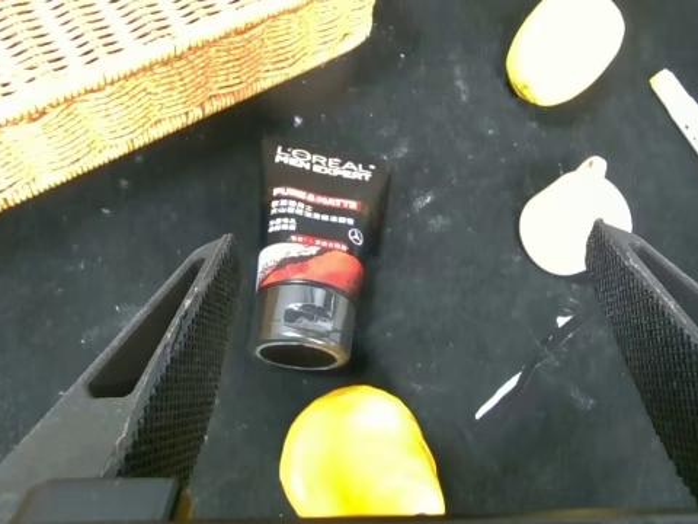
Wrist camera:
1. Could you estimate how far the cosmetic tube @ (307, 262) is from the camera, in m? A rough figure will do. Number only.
0.22
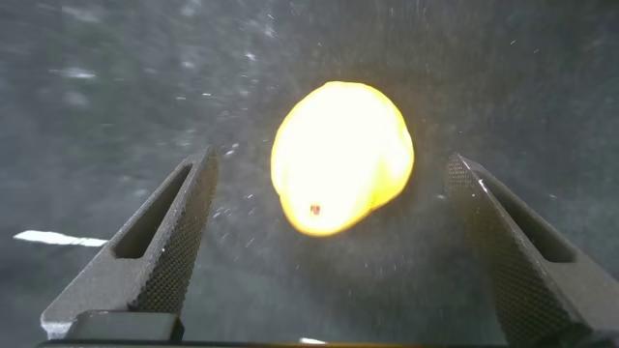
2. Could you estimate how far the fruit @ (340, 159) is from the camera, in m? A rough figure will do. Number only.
0.12
